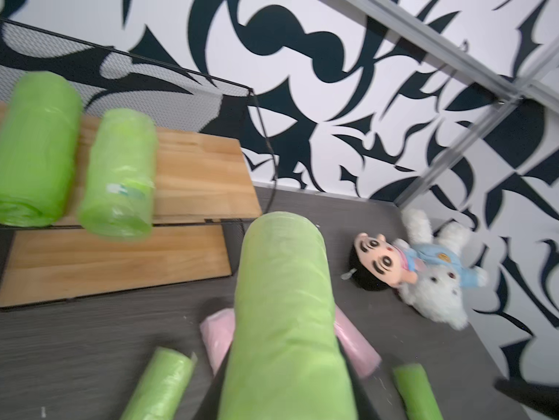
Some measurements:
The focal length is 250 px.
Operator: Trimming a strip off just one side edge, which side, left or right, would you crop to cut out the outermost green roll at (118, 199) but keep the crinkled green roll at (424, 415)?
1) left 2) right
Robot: 1
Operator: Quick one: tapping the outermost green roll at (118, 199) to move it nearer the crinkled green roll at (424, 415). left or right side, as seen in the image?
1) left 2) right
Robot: 1
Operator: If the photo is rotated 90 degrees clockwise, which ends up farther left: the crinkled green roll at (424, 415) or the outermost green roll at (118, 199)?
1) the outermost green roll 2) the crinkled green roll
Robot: 2
